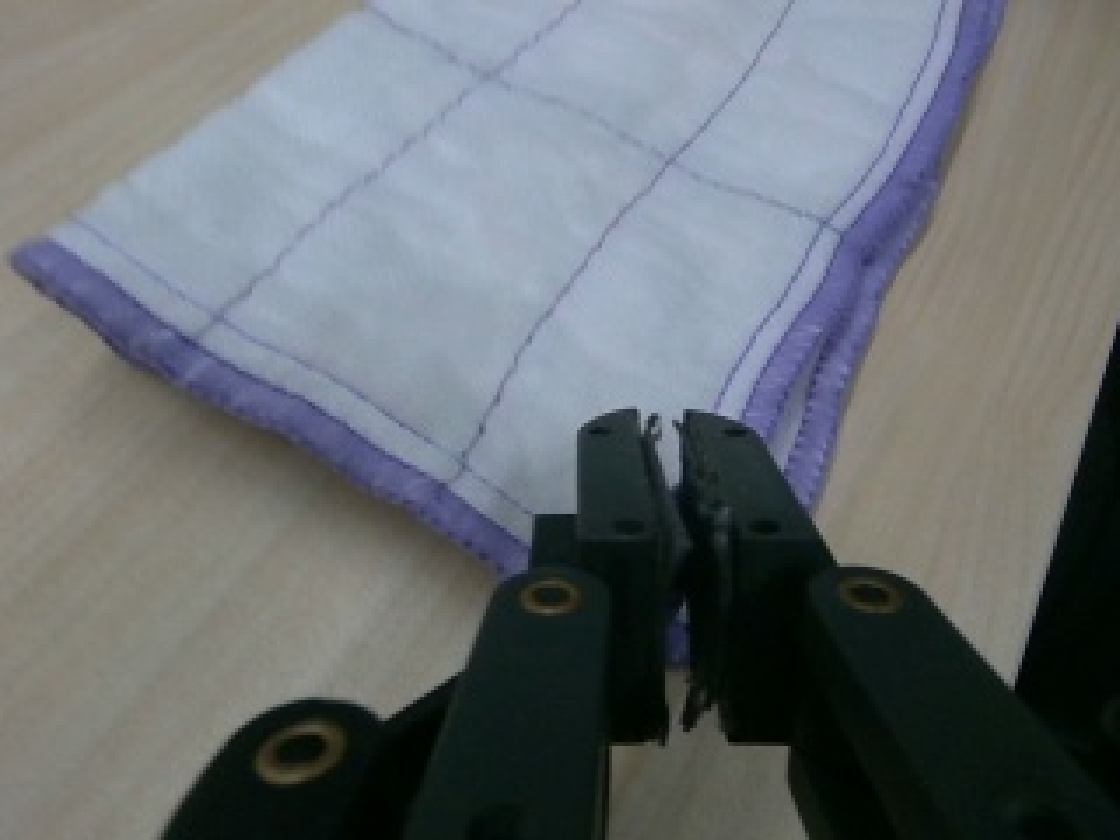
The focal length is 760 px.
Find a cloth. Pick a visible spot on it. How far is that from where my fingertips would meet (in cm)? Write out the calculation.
Where the fingertips would meet: at (666, 470), depth ~ 11.4 cm
Cloth: at (544, 215), depth ~ 15.8 cm
Ahead = object depth - fingertip depth = 15.8 - 11.4 = 4.4 cm
Right of the fingertips ~ -2.2 cm
Down from the fingertips ~ -5.0 cm
Distance = sqrt(ahead**2 + right**2 + down**2) = sqrt(4.4**2 + (-2.2)**2 + (-5.0)**2) = 7.0 cm
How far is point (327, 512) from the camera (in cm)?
12.0
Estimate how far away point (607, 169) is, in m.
0.166
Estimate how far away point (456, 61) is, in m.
0.180
